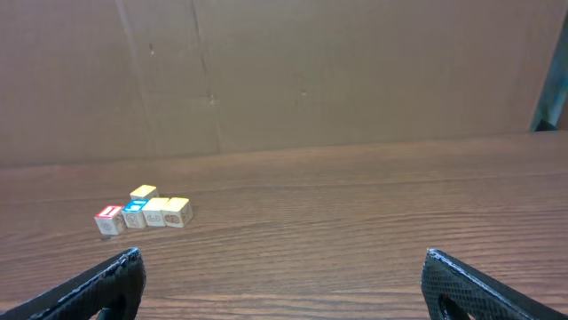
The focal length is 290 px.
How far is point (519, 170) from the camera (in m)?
0.472
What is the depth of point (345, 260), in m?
0.334
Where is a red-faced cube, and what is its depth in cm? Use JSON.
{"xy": [109, 219], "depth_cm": 40.5}
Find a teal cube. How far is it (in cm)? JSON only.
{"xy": [134, 213], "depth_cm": 41.3}
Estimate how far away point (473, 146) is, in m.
0.568
